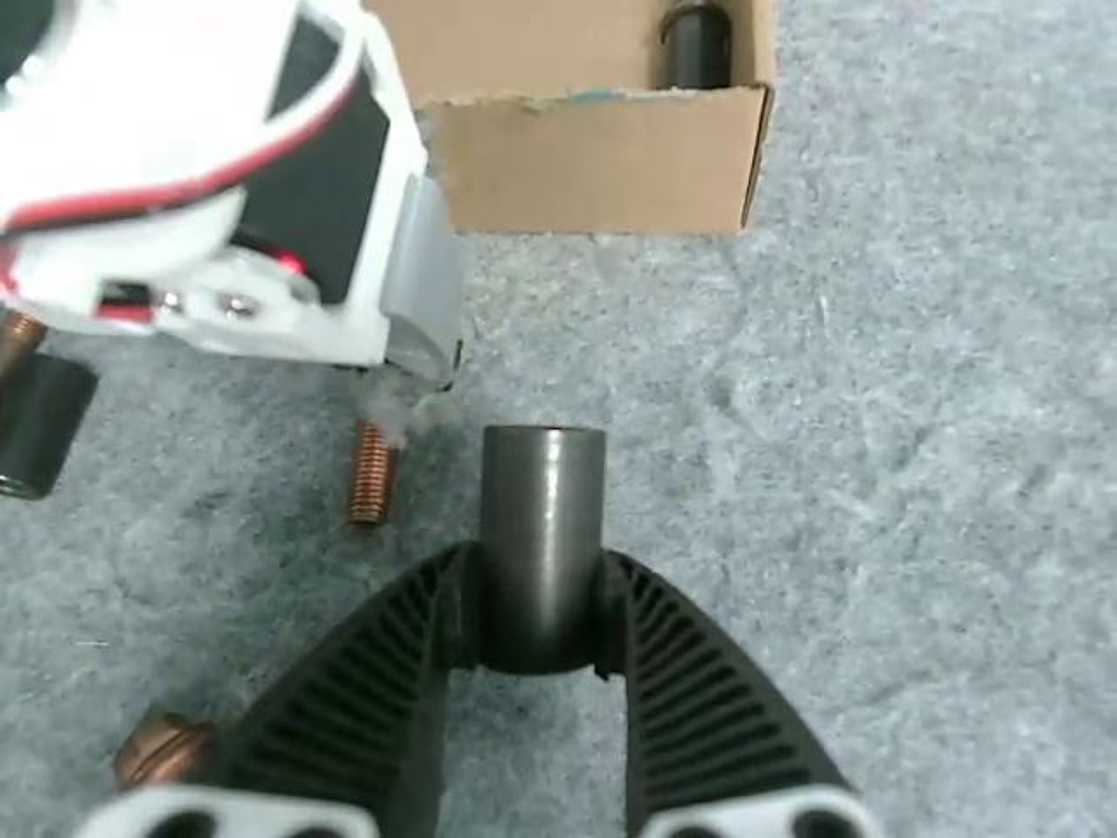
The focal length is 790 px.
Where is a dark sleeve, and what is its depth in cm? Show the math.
Pixel: (543, 508)
Opposite edges: (534, 673), (545, 427)
Apparent span = √((545 - 534)² + (673 - 427)²) = 246 px
Real span ≈ 3.4 cm
Depth = focal length × real span / apparent span = 790 × 3.4 / 246 = 10.9 cm
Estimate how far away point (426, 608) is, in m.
0.103
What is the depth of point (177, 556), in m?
0.189
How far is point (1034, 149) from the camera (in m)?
0.226
